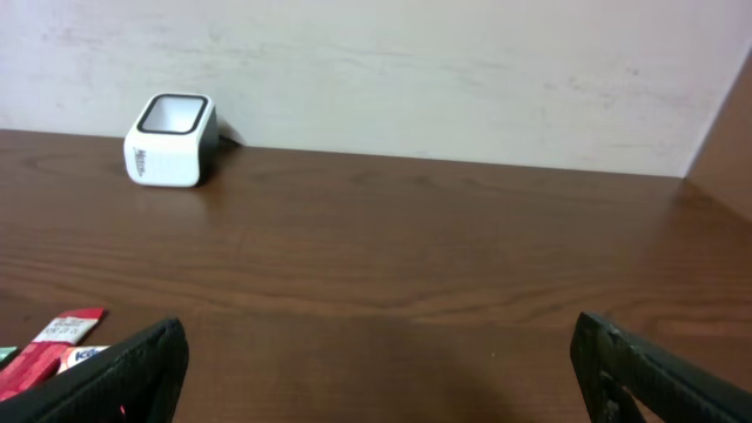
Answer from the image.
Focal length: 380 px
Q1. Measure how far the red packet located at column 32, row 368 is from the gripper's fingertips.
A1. The Euclidean distance from the gripper fingertips to the red packet located at column 32, row 368 is 277 mm.

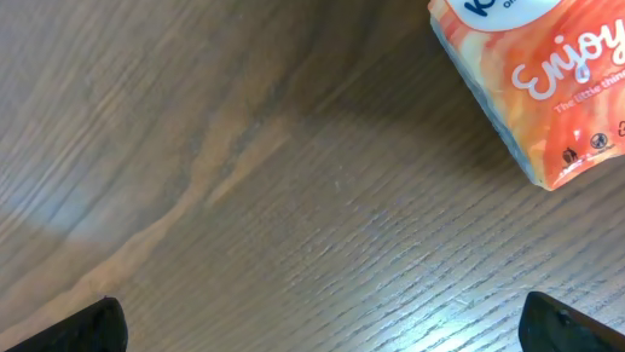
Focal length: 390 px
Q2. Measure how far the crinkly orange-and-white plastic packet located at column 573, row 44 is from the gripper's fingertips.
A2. The Euclidean distance from the gripper fingertips to the crinkly orange-and-white plastic packet located at column 573, row 44 is 106 mm.

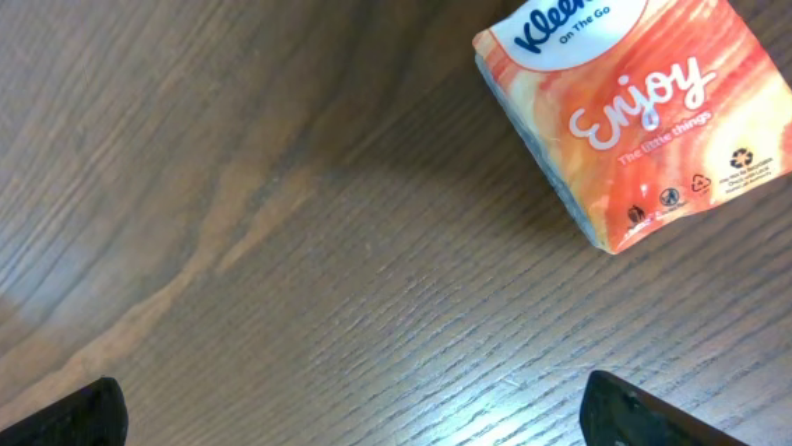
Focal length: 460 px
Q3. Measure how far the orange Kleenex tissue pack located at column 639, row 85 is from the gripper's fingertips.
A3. The Euclidean distance from the gripper fingertips to the orange Kleenex tissue pack located at column 639, row 85 is 105 mm.

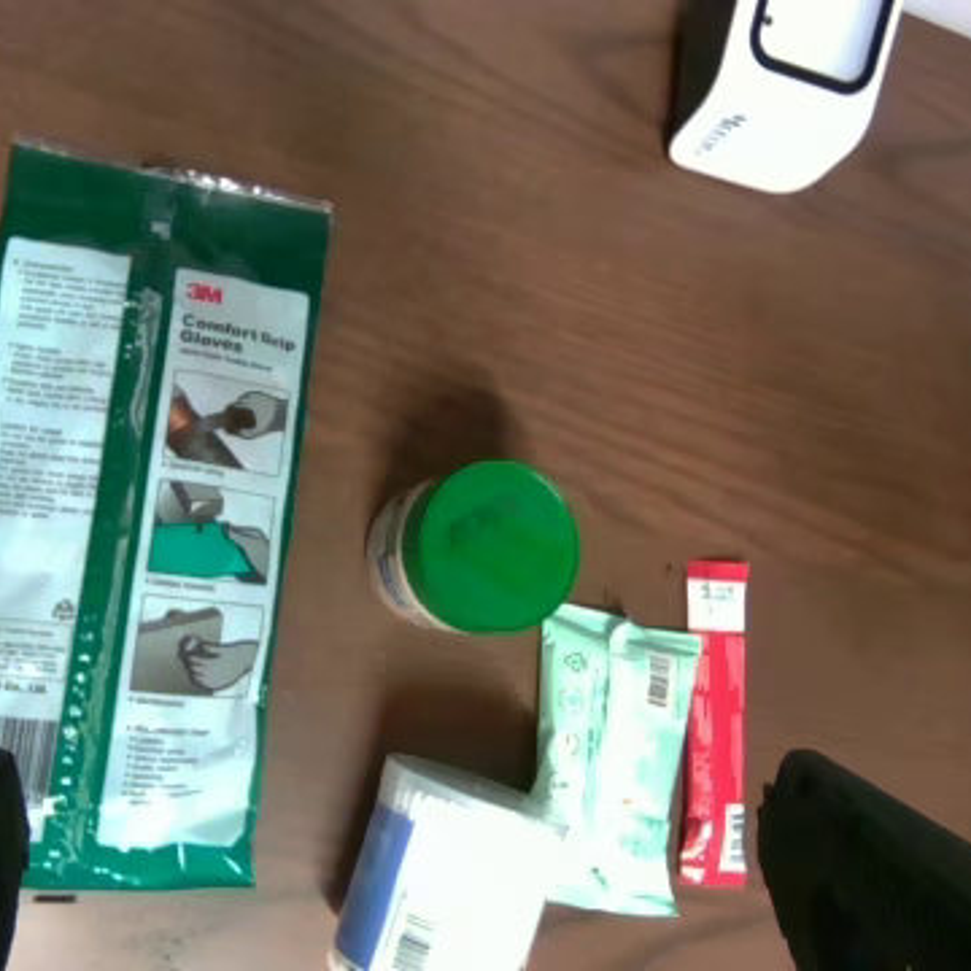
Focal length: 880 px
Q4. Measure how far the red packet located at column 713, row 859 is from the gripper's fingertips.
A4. The Euclidean distance from the gripper fingertips to the red packet located at column 713, row 859 is 388 mm.

